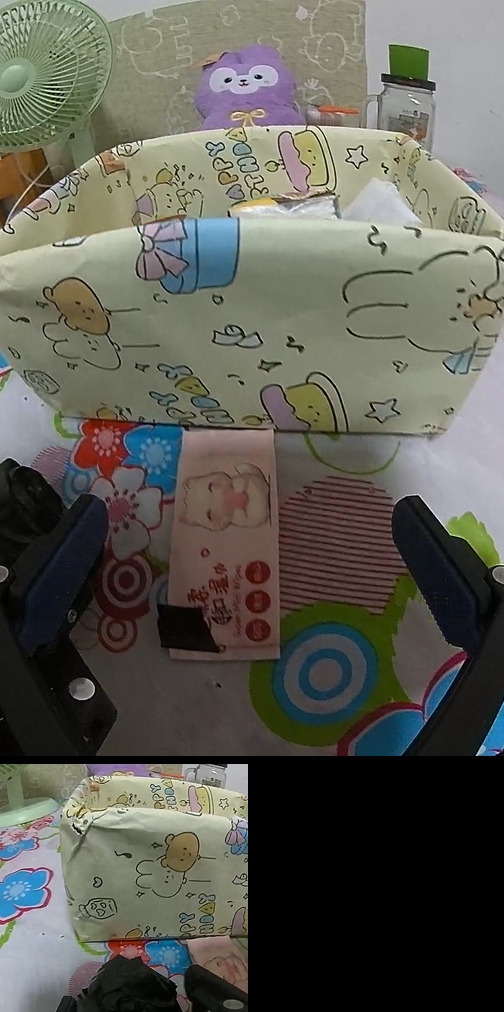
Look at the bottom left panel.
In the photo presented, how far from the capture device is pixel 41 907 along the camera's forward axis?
19.9cm

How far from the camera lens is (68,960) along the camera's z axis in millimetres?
151

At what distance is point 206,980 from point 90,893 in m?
0.079

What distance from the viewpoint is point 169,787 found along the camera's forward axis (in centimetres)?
23.8

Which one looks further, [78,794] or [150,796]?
[150,796]

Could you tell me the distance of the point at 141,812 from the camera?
106 millimetres

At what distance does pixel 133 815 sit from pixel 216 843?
0.047 m

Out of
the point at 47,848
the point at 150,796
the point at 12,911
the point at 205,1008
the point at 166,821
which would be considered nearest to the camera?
the point at 205,1008

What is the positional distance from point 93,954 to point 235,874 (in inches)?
4.42

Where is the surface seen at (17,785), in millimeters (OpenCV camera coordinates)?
(-228, -246, 428)

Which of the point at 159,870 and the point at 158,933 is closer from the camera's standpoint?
the point at 159,870

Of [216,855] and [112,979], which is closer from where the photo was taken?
[112,979]

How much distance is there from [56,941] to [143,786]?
18.6 centimetres

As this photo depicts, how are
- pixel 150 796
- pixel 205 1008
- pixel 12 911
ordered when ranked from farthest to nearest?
pixel 150 796 > pixel 12 911 > pixel 205 1008

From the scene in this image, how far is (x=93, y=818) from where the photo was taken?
0.338 feet

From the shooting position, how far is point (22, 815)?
425 millimetres

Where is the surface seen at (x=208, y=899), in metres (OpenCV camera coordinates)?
(0.055, 0.006, 0.141)

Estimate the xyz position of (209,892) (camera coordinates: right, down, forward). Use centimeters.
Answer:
(5.5, 0.1, 13.7)

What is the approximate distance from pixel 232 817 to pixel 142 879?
0.655 ft

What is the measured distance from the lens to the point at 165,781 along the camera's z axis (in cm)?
23.5

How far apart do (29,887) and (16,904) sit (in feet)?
0.095

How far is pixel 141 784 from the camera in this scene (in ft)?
0.764

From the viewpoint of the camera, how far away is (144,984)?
83 millimetres
